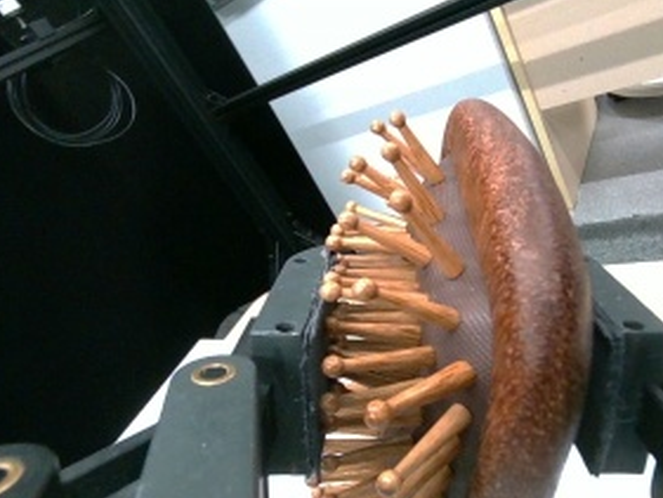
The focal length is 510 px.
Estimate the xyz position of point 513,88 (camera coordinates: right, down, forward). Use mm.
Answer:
(453, -400, 1234)

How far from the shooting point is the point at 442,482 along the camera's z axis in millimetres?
81

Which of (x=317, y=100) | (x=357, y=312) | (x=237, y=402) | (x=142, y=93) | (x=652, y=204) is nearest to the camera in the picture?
(x=237, y=402)

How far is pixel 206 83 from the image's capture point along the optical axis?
1.381 m

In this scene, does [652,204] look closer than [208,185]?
Yes

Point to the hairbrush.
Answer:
(482, 326)

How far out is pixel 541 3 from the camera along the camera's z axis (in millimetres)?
1101

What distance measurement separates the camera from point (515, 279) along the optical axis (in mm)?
69

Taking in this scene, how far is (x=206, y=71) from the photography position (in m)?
1.359

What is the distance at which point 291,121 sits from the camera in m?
1.643

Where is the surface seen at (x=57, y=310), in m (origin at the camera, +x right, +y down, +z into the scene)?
(-0.631, 0.144, 1.270)

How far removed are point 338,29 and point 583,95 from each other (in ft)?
2.124

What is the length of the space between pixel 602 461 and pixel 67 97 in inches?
58.10

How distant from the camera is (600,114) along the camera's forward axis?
5.631 ft

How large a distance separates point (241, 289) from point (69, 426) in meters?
0.566

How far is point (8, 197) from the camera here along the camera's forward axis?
48.11 inches

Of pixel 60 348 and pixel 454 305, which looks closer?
pixel 454 305

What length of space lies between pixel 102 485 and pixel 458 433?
51 millimetres
